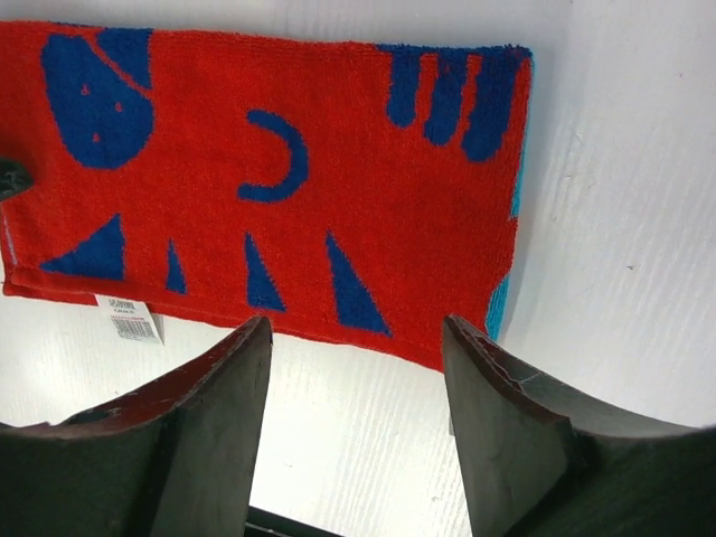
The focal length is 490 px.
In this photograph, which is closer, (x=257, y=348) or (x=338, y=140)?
(x=257, y=348)

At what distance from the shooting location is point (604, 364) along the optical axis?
212 mm

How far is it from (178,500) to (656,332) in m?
0.199

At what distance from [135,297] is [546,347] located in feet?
0.660

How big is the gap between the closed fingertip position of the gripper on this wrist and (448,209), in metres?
0.068

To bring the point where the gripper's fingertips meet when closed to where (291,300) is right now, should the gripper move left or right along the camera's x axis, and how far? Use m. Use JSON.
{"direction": "left", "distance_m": 0.030}

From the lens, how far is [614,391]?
21.5cm

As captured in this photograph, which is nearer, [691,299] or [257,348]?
[257,348]

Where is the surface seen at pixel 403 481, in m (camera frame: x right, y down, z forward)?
(0.025, 0.117, 0.265)

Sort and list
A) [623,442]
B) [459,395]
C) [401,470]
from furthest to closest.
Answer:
1. [401,470]
2. [459,395]
3. [623,442]

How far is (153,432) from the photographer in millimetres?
65

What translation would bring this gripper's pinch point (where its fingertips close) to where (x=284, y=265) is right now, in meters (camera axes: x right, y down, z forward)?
(-0.032, -0.019, 0.070)

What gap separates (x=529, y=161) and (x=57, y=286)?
23.8cm

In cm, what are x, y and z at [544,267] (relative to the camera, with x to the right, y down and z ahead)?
(7.8, 0.0, 20.2)

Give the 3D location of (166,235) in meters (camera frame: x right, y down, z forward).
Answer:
(-0.090, -0.016, 0.228)

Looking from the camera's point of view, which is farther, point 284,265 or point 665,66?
point 284,265

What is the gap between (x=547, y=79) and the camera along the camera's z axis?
6.94 inches

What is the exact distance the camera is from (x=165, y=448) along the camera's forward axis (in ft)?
0.224

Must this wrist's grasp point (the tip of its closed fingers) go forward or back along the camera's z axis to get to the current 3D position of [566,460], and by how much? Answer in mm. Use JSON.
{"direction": "back", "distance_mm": 91}

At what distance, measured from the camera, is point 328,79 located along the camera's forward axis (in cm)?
18.2

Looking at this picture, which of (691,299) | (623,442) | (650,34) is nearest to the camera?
(623,442)

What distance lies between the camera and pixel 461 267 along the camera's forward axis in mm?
197

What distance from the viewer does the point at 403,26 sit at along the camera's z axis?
0.595 ft

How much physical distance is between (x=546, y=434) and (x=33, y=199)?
257 mm

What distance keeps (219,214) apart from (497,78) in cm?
12.8

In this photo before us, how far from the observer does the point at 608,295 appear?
7.87 inches

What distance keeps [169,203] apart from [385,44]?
0.388 ft
